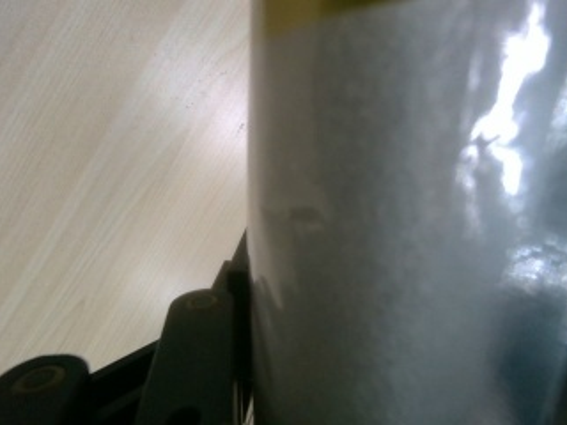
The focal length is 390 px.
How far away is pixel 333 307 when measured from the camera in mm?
70

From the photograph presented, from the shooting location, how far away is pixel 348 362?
69mm

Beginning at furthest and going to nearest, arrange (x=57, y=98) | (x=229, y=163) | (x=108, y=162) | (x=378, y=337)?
(x=229, y=163)
(x=108, y=162)
(x=57, y=98)
(x=378, y=337)

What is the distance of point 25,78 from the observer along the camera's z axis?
0.579ft

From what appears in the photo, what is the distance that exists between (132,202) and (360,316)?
0.26 m

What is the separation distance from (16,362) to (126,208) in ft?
0.45

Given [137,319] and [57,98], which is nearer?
[57,98]

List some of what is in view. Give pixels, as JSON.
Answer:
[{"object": "bag", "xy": [419, 231]}]

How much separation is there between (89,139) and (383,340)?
0.693 feet

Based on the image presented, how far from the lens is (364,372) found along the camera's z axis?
69 millimetres

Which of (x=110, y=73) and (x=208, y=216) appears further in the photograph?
(x=208, y=216)

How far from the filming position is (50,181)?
220 mm

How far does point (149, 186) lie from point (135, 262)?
0.279ft

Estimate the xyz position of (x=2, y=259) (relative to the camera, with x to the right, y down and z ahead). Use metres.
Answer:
(-0.153, 0.026, 0.224)

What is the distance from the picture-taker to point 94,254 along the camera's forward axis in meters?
0.29

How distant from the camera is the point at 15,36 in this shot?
163mm

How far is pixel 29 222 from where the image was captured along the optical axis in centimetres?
22.4

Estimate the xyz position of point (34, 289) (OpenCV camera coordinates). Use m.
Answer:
(-0.159, 0.049, 0.260)
